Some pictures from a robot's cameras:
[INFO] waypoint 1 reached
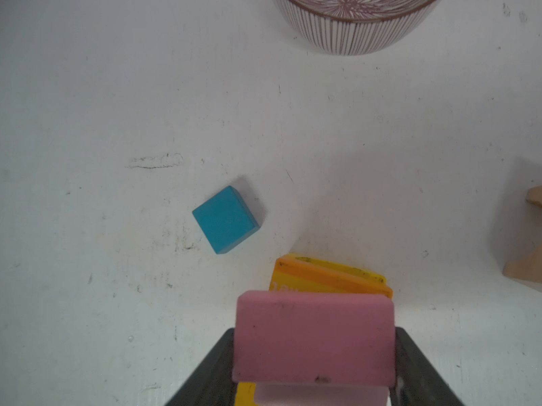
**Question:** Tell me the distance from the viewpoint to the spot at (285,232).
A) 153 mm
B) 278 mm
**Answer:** A

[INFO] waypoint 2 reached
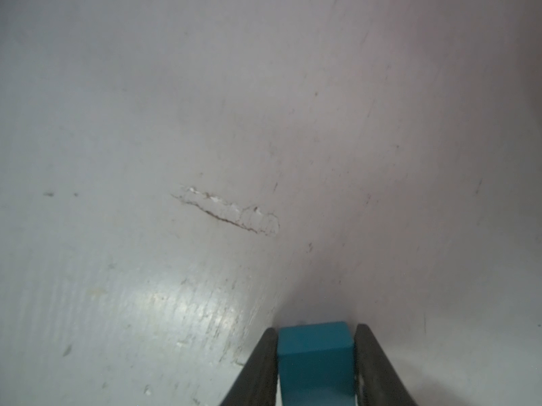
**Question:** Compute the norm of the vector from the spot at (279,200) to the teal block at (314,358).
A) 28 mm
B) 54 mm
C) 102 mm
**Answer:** B

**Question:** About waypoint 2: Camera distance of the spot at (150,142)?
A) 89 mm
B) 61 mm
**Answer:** A

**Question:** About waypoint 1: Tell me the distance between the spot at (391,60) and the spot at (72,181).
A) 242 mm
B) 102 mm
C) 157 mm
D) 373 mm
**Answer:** A

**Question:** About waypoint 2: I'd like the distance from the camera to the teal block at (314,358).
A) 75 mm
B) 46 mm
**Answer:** A

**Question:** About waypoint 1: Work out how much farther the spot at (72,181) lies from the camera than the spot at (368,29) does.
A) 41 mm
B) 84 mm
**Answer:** B

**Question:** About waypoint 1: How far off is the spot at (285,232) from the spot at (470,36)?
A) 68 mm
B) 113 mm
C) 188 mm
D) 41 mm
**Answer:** C

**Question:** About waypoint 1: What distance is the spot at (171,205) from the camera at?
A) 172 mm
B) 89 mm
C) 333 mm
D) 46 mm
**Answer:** A

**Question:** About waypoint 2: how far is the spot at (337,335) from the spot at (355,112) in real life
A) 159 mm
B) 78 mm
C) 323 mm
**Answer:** B

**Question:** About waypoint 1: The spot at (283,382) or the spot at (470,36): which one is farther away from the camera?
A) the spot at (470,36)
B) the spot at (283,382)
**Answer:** A

